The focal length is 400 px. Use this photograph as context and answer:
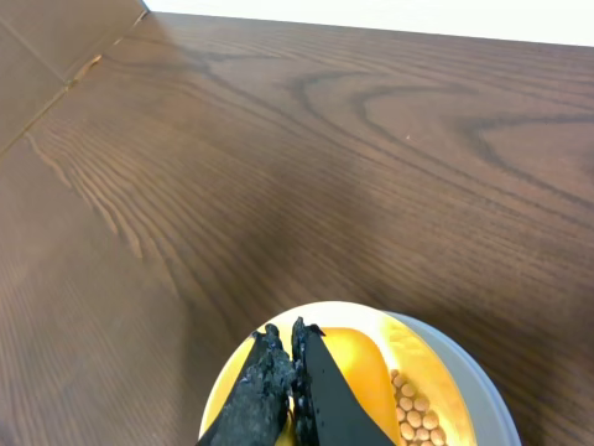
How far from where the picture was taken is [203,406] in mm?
284

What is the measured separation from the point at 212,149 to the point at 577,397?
14.79 inches

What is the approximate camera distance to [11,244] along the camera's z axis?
0.51 metres

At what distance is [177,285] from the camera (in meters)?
0.36

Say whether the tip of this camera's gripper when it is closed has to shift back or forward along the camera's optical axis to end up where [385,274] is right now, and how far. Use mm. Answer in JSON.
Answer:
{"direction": "forward", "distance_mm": 189}

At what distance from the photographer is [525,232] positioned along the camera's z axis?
10.31 inches

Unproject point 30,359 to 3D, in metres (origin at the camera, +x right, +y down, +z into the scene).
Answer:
(-0.263, 0.135, 0.381)

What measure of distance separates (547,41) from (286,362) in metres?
0.38

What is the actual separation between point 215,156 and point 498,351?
32.1 centimetres

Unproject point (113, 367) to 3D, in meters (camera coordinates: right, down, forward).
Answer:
(-0.157, 0.123, 0.335)

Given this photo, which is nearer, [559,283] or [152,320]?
[559,283]

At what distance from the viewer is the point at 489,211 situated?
0.916 ft

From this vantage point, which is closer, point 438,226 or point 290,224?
point 438,226

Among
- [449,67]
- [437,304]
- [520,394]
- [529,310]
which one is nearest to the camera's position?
[520,394]

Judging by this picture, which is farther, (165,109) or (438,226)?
(165,109)

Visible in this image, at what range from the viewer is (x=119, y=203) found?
460mm

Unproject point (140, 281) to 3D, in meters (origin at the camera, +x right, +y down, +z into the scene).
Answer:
(-0.150, 0.056, 0.378)

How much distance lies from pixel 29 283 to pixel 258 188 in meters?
0.30

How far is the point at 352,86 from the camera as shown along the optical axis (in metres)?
0.41

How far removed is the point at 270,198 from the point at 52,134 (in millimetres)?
492

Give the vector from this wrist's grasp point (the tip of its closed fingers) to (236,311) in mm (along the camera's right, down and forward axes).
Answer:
(-43, 35, 221)

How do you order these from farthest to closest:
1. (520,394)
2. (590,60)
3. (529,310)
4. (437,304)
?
1. (590,60)
2. (437,304)
3. (529,310)
4. (520,394)

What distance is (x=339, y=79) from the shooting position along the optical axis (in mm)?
421

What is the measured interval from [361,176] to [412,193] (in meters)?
0.05

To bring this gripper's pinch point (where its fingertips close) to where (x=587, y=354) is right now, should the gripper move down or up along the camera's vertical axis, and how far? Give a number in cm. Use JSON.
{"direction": "down", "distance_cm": 3.5}

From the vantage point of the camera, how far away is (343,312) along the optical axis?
0.628ft

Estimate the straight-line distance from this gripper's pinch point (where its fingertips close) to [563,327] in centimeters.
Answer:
20.2
